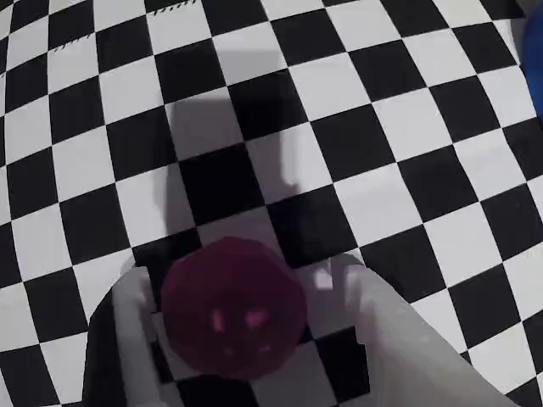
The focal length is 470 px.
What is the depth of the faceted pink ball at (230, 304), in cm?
10.3
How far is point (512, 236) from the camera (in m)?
0.131
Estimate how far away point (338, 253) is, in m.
0.128
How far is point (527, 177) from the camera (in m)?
0.136
